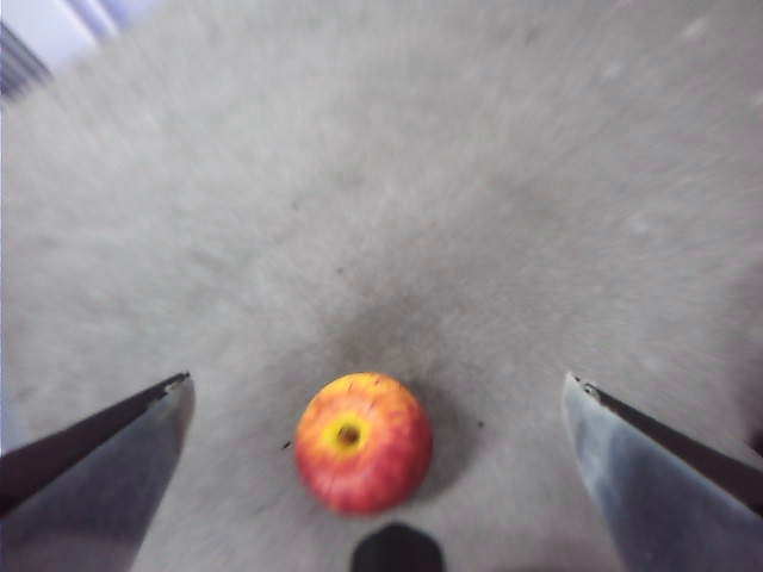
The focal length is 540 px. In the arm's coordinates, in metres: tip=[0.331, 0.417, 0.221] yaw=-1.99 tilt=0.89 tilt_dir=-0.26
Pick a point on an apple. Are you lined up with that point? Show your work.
Apple: at (364, 441)
Where the gripper would land, going straight down: (453, 496)
Offset right in the picture ≈ -0.039 m
Offset up in the picture ≈ 0.018 m
Picture right, in the arm's axes = (cos(yaw), sin(yaw)) = (cos(-1.99), sin(-1.99)) = (-0.407, -0.913)
Picture up, in the arm's axes = (-sin(yaw), cos(yaw)) = (0.913, -0.407)
Move = offset right × picture right + offset up × picture up = -0.039 × (-0.407, -0.913) + 0.018 × (0.913, -0.407) = (0.032, 0.028) m
Goal = tip + move = (0.331, 0.417) + (0.032, 0.028) = (0.363, 0.445) m
Length of the move = √(0.032² + 0.028²) = 0.043 m
Lined up (within 0.02 m)? 0.043 ≥ 0.02, so no
